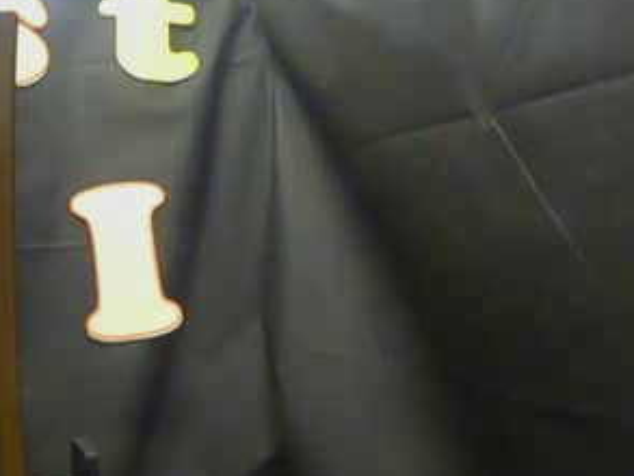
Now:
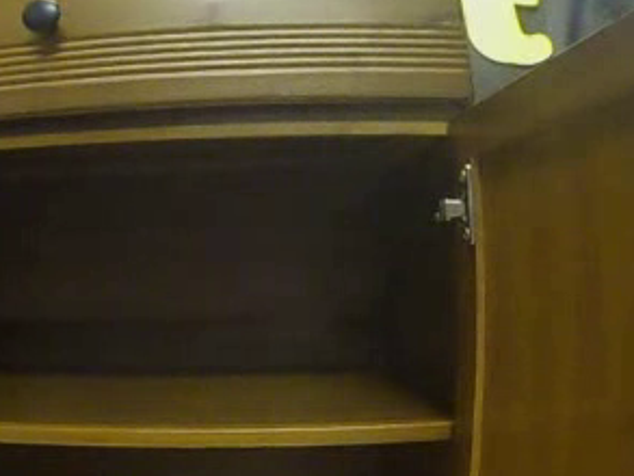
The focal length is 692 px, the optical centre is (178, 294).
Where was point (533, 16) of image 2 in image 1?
[185, 34]
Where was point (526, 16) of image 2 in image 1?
[178, 34]
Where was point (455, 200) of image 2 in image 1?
out of view
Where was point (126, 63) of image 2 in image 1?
out of view
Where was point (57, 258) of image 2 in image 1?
out of view
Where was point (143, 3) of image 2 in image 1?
out of view
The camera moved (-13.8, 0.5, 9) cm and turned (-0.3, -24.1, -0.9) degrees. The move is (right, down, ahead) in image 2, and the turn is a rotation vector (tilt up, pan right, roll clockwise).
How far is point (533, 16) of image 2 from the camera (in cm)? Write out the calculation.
Match in image 1: (185, 34)
Lens distortion: too large to triangulate
Depth ≈ 117.4 cm
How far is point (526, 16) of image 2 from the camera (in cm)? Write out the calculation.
Match in image 1: (178, 34)
Lens distortion: too large to triangulate
Depth ≈ 117.3 cm
